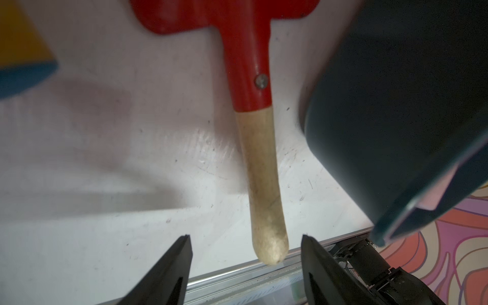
Say how far the tool tip is from the red shovel at x=241, y=18.

About 3.9 inches.

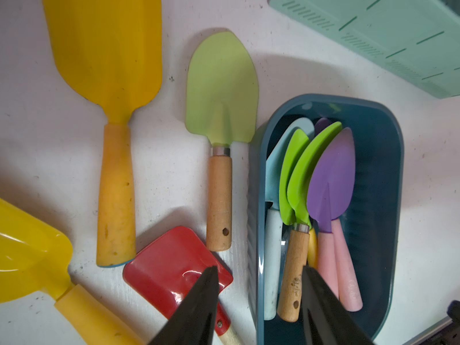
Say how far the tool tip is from the wooden handle at x=298, y=242.

About 4.8 inches.

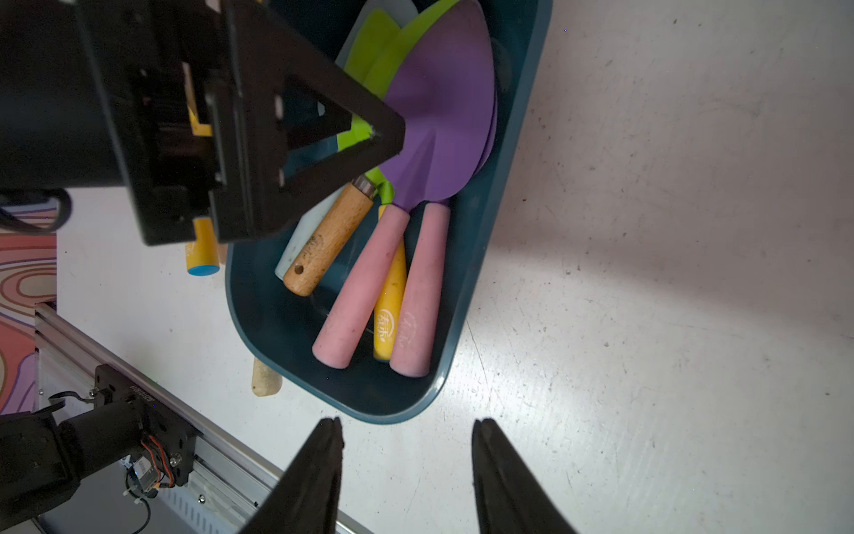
Say how far the tool tip is from the pink handle at x=339, y=336.

About 4.2 inches.

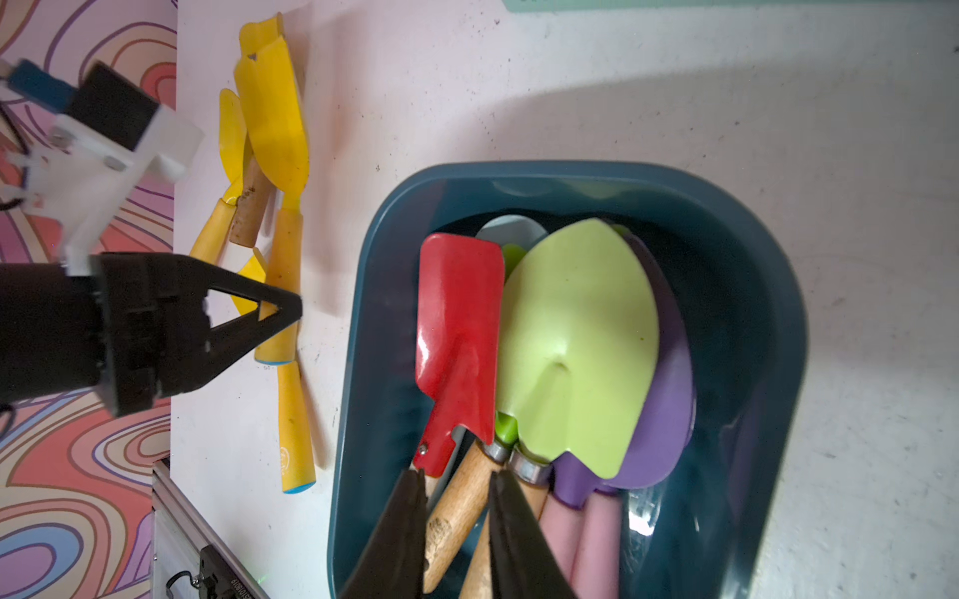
Say how far the tool tip is from the lime-green blade at x=581, y=321.

About 3.0 inches.

